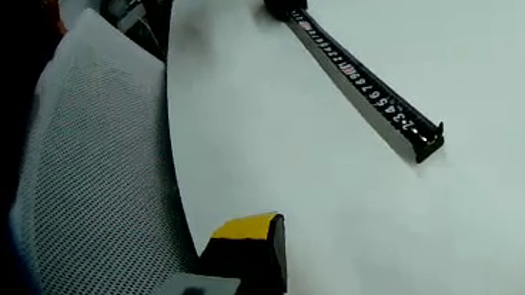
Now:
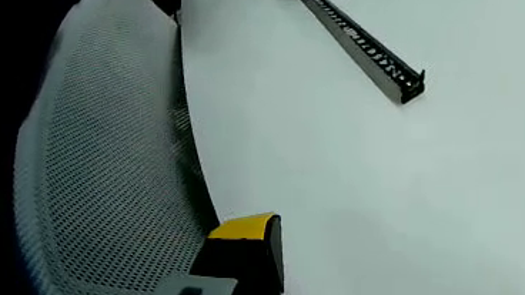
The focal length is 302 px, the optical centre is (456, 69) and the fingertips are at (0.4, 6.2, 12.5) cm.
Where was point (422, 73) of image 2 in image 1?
[441, 124]
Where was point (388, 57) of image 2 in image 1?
[396, 103]
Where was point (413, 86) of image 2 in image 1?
[429, 142]
